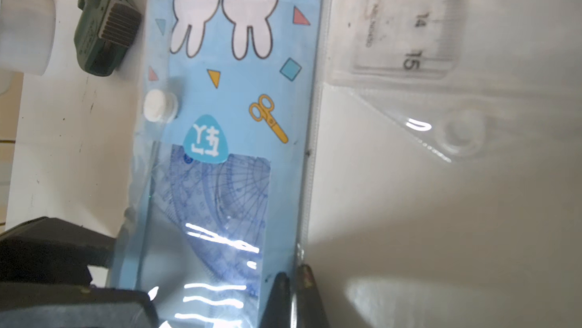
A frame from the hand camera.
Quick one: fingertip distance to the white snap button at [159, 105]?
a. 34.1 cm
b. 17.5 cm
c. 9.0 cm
c
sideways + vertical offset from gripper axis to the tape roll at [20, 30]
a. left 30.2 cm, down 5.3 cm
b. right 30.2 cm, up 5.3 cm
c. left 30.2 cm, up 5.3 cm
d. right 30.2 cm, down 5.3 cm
c
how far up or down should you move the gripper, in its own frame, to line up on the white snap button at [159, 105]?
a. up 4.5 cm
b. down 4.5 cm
a
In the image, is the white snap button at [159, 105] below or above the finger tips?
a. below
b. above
b
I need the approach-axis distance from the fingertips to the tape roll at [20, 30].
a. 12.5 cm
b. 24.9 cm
b
